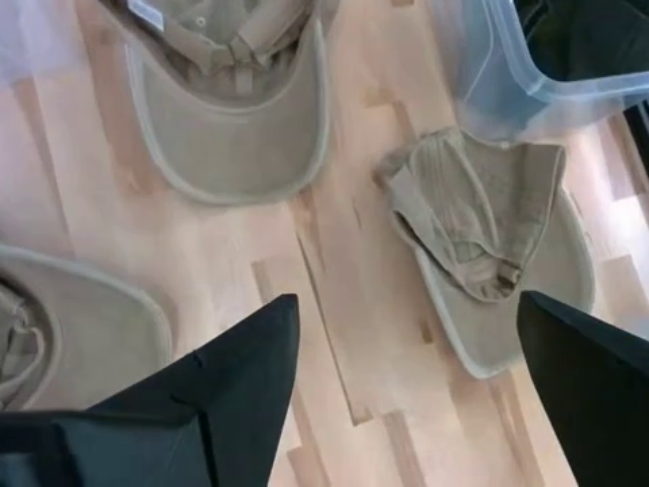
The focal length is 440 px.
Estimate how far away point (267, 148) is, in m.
0.382
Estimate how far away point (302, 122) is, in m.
0.368
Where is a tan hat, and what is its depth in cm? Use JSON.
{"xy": [226, 62], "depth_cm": 38.3}
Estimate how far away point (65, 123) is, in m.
0.366
